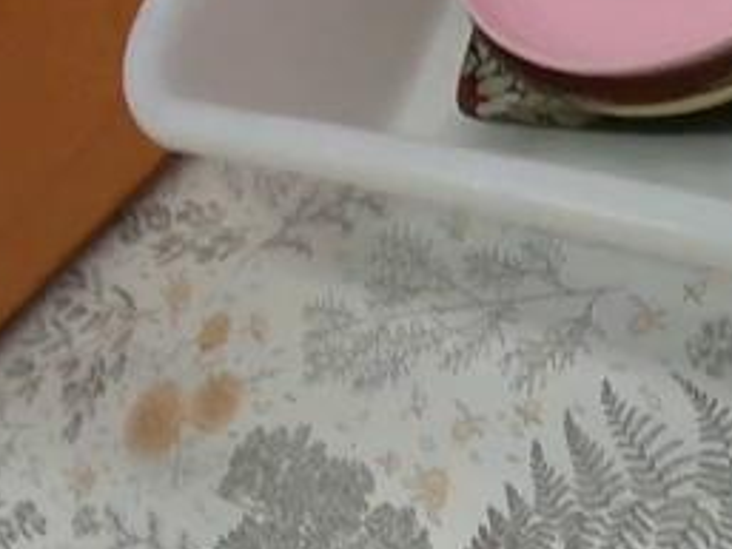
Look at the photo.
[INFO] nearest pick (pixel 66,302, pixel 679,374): Pixel 679,374.
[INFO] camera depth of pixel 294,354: 54.3 cm.
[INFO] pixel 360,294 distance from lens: 53.2 cm.
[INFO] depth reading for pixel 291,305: 55.6 cm.
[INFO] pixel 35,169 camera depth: 59.3 cm.
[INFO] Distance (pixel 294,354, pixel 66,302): 17.9 cm.
